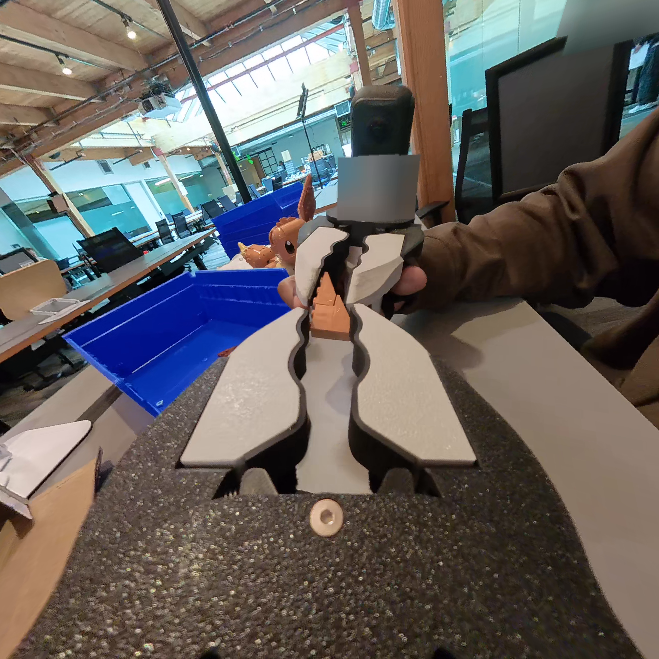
Identify the one closer to the camera: the blue bin at (160, 339) or the brown sleeve at (534, 249).
1. the blue bin
2. the brown sleeve
2. the brown sleeve
please estimate depth for pixel (226, 489)
1. 2.4 inches
2. 4.4 inches
3. 1.3 inches
1. 2.4 inches
Pixel (234, 437) is how far from the camera?
1. 0.6 inches
2. 2.7 inches
3. 1.3 inches
2. 2.7 inches
The blue bin at (160, 339) and the grey table at (534, 392): distance?
1. 10.2 inches
2. 21.4 inches
2. 21.4 inches
Report the depth value at the grey table at (534, 392).
1. 18.3 inches
2. 2.0 inches
3. 8.7 inches
4. 4.1 inches
3. 8.7 inches
Can you tell me which is farther away, pixel (616, 68) or the brown brick-built toy animal at (285, 242)?
1. the brown brick-built toy animal at (285, 242)
2. pixel (616, 68)
2. pixel (616, 68)
Which one is more distant from the lens: pixel (647, 238) or pixel (57, 387)?
1. pixel (647, 238)
2. pixel (57, 387)
2. pixel (57, 387)
